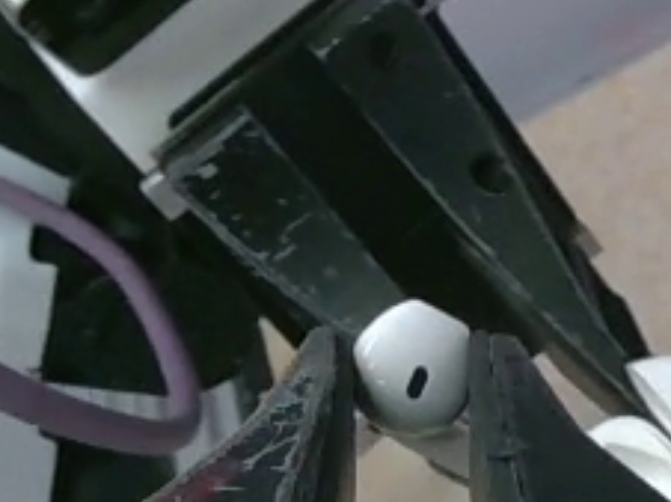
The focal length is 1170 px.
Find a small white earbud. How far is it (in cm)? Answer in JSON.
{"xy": [414, 351], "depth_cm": 14.2}
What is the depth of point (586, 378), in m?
0.224
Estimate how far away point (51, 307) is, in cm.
34.7
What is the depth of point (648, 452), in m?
0.199
